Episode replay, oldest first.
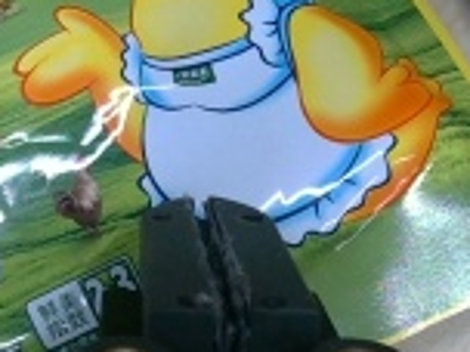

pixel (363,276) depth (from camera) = 11.0 cm
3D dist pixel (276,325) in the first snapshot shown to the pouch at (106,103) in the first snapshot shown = 5.7 cm
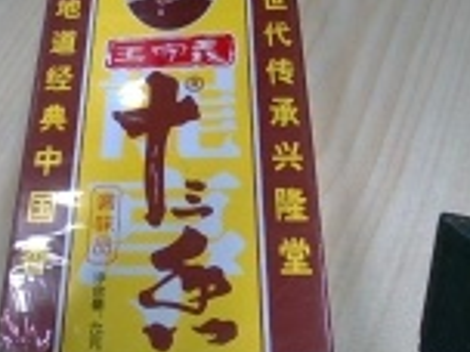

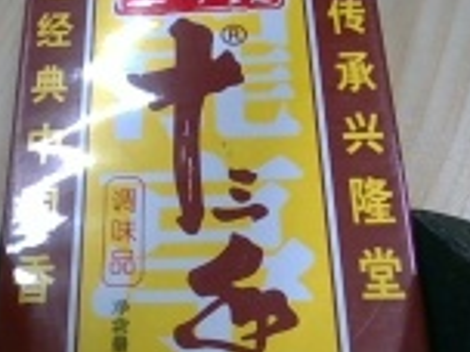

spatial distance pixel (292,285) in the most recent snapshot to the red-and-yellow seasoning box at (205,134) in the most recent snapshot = 2.3 cm
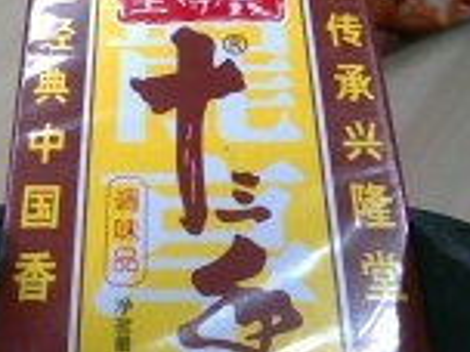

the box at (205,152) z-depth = 9.3 cm
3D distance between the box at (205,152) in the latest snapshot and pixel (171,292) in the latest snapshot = 2.0 cm
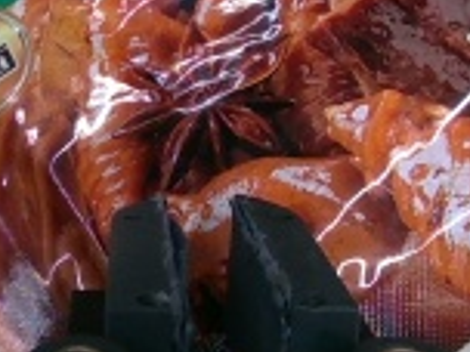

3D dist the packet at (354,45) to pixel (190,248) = 5.4 cm
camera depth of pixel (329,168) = 11.6 cm
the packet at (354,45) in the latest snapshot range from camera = 12.7 cm
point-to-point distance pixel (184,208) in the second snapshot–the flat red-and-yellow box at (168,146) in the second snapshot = 1.5 cm
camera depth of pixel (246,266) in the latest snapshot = 8.6 cm
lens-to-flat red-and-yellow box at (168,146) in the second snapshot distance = 13.4 cm
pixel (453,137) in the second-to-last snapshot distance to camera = 21.0 cm
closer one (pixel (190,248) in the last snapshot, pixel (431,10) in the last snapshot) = pixel (190,248) in the last snapshot
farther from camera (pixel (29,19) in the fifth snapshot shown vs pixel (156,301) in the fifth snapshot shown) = pixel (29,19) in the fifth snapshot shown
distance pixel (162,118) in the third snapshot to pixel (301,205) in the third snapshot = 2.2 cm
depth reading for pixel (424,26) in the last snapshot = 13.0 cm
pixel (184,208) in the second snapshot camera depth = 12.7 cm
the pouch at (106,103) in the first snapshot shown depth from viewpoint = 11.6 cm
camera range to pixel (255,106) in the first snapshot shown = 11.8 cm
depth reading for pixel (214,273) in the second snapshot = 12.0 cm
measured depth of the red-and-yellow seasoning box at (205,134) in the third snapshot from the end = 8.9 cm
